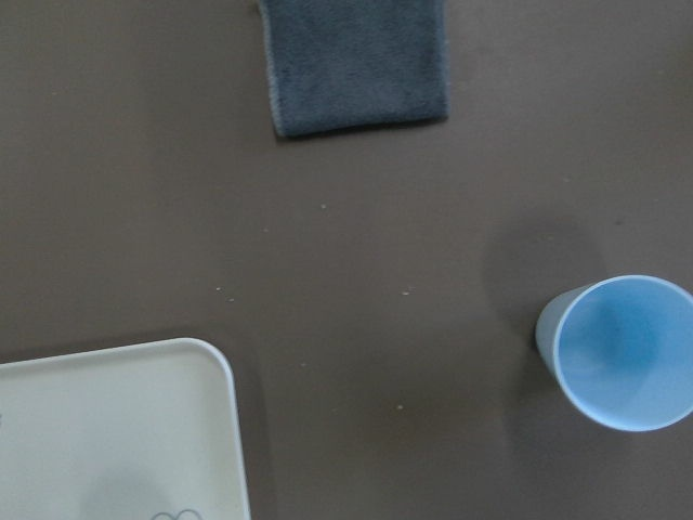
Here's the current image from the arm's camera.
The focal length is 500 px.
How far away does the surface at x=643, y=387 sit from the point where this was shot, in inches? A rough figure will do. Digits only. 11
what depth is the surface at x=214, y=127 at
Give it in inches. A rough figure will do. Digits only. 15
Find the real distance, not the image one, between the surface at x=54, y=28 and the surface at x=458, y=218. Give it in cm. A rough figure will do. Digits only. 34
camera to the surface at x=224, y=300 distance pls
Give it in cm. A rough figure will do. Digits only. 36
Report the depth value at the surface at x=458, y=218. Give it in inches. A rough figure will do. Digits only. 14
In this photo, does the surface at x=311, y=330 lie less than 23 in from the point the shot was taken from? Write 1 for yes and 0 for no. 1
